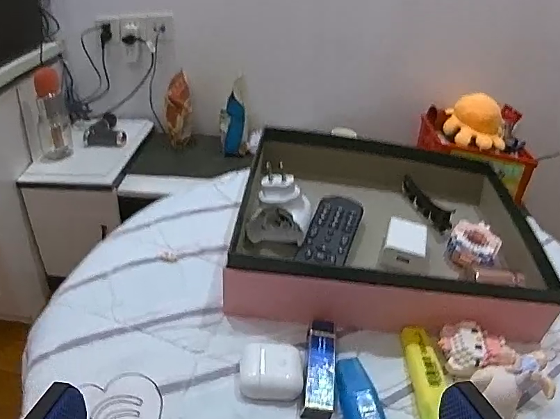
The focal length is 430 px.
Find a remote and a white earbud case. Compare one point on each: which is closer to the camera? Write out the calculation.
Remote: at (331, 229), depth ≈ 38.5 cm
White earbud case: at (269, 371), depth ≈ 27.2 cm
Compare the depths: 27.2 < 38.5
Answer: white earbud case
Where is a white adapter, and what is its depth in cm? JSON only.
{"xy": [406, 245], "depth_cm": 36.8}
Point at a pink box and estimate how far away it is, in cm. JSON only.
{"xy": [380, 300], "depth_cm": 30.5}
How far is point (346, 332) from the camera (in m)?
0.32
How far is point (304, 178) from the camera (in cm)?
49.0
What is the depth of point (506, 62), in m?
1.05
